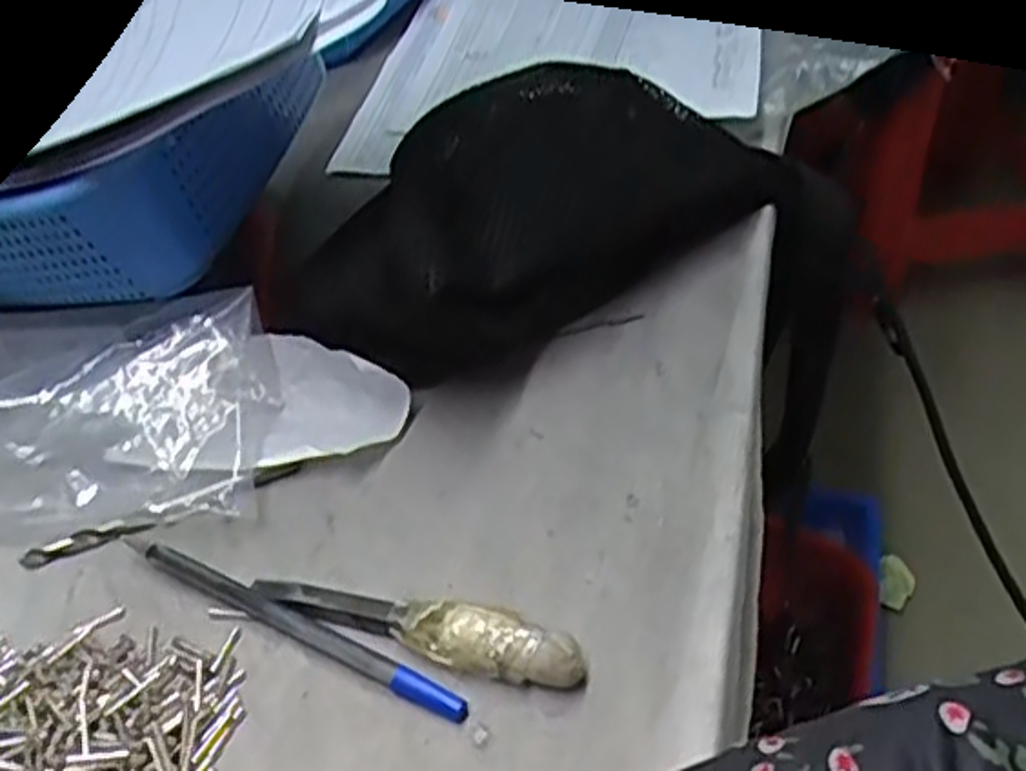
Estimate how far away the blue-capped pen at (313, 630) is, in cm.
33.0
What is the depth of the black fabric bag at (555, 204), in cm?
43.7
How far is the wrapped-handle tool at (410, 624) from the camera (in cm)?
32.0
